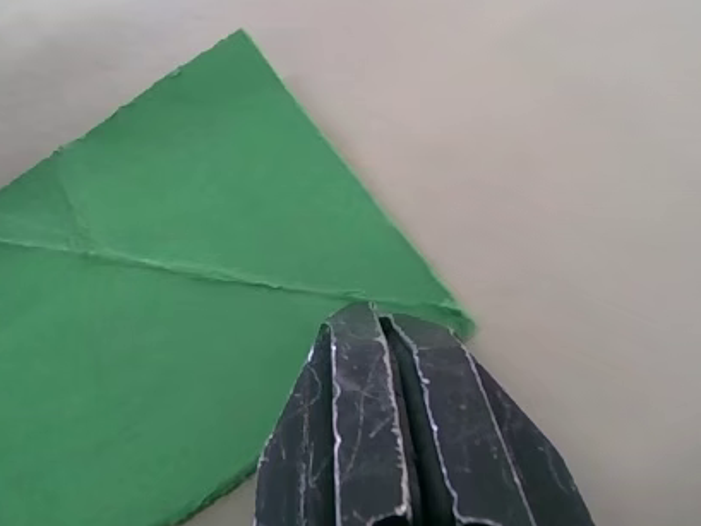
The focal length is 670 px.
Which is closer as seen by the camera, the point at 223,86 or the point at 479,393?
the point at 479,393

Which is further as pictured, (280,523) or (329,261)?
(329,261)

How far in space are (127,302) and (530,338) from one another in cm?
7.0

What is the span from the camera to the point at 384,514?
0.191 ft

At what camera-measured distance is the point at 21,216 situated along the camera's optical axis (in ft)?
0.436

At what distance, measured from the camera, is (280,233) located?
0.411 ft

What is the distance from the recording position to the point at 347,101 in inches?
5.92

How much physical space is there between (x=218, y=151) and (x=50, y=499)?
0.241 ft

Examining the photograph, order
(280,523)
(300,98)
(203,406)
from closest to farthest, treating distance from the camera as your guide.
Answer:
(280,523) < (203,406) < (300,98)

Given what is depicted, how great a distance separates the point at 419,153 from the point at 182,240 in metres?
0.051

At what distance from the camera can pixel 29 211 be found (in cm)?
13.3

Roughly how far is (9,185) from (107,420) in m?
0.064

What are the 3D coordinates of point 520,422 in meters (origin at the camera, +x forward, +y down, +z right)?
(0.070, 0.016, 0.017)

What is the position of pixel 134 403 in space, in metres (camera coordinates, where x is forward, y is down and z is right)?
(0.105, 0.022, -0.034)

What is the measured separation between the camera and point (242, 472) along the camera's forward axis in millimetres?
98

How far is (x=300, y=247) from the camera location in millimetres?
123

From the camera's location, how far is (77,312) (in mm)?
116

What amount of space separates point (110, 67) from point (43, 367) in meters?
0.086

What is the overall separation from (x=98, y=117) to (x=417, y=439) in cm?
11.9

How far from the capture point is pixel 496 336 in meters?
0.114

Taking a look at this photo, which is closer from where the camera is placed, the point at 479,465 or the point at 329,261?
the point at 479,465

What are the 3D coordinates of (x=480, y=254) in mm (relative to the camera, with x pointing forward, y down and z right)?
(124, -2, 24)

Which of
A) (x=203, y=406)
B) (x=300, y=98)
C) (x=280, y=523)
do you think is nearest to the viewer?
(x=280, y=523)
